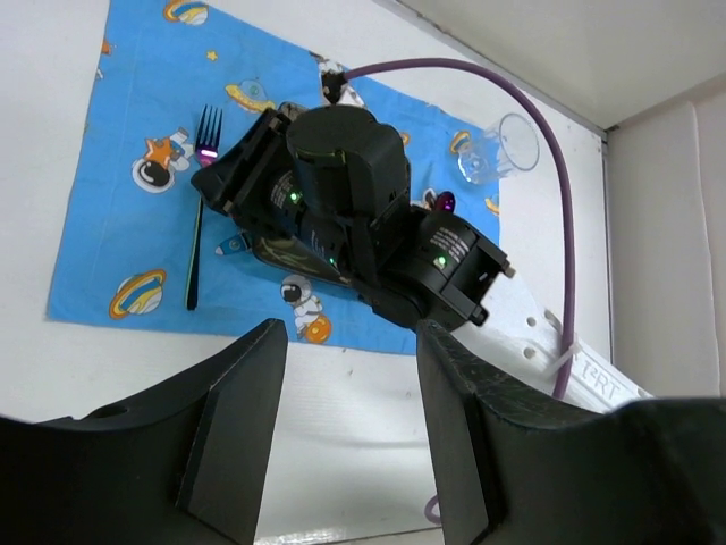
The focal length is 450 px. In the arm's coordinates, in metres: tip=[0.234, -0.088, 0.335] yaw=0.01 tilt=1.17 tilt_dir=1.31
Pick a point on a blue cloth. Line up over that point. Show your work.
Blue cloth: pixel (172, 57)
Spot straight below the gripper: (178, 356)
Gap right in the image ≈ -0.031 m
Gap up in the image ≈ 0.305 m
Image right, in the arm's axes = (cos(yaw), sin(yaw)) = (cos(0.01), sin(0.01)) = (1.000, 0.010)
Image up, in the arm's axes = (-sin(yaw), cos(yaw)) = (-0.010, 1.000)
Move = gap right × image right + gap up × image up = -0.031 × (1.000, 0.010) + 0.305 × (-0.010, 1.000) = (-0.034, 0.305) m
New position = tip + move = (0.234, -0.088) + (-0.034, 0.305) = (0.200, 0.217) m
Length of the move = √((-0.034)² + 0.305²) = 0.307 m
Lined up before the move (within 0.02 m)? 0.307 ≥ 0.02, so no
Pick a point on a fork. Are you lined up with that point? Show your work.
Fork: pixel (210, 124)
Spot straight below the gripper: (178, 356)
Gap right in the image ≈ 0.011 m
Gap up in the image ≈ 0.242 m
Image right, in the arm's axes = (cos(yaw), sin(yaw)) = (cos(0.01), sin(0.01)) = (1.000, 0.010)
Image up, in the arm's axes = (-sin(yaw), cos(yaw)) = (-0.010, 1.000)
Move = gap right × image right + gap up × image up = 0.011 × (1.000, 0.010) + 0.242 × (-0.010, 1.000) = (0.009, 0.242) m
New position = tip + move = (0.234, -0.088) + (0.009, 0.242) = (0.243, 0.154) m
Length of the move = √(0.009² + 0.242²) = 0.242 m
Lined up (within 0.02 m)? 0.242 ≥ 0.02, so no
